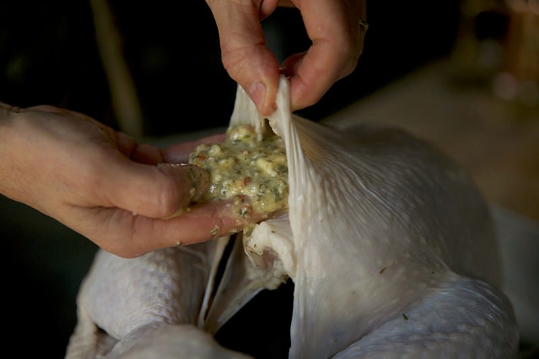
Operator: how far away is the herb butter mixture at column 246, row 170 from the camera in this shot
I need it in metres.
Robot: I'd estimate 0.566 m.
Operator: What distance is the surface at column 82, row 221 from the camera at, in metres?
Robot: Looks like 0.553 m.
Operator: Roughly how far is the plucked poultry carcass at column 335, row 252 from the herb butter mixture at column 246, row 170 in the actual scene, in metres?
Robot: Around 0.086 m.
